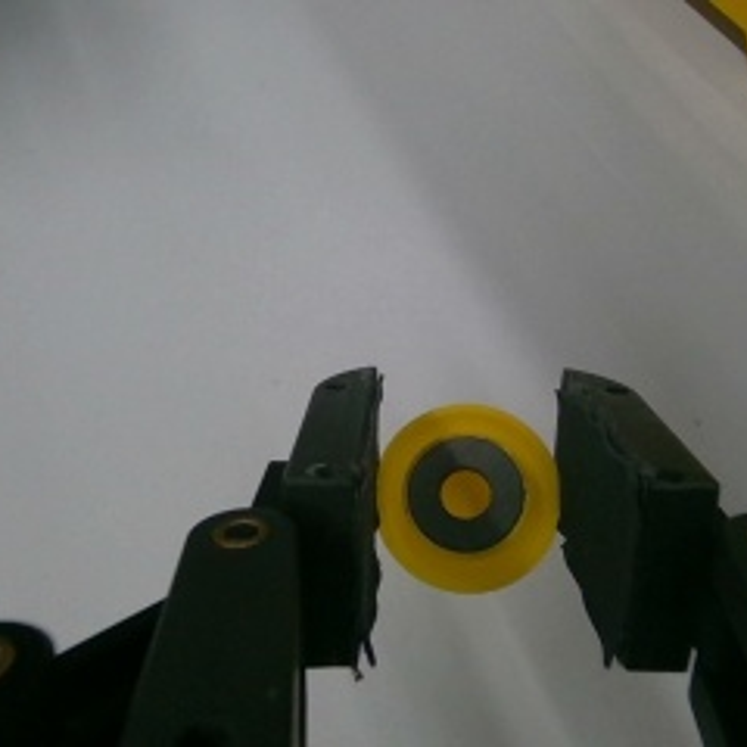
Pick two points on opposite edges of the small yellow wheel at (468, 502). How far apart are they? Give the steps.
Real size: about 2.4 cm
Endpoints: (468, 406), (468, 592)
Size in pixels = 592 - 406 = 186 px
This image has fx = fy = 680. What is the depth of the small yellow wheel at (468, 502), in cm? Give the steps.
Distance from the camera = focal length * real size / size in pixels = 680 * 2.4 / 186 = 8.8 cm
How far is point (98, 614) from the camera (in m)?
0.16
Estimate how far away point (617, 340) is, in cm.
17.3
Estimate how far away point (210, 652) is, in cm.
5.2
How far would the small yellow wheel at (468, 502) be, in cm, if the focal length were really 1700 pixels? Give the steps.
Distance from the camera = focal length * real size / size in pixels = 1700 * 2.4 / 186 = 21.9 cm
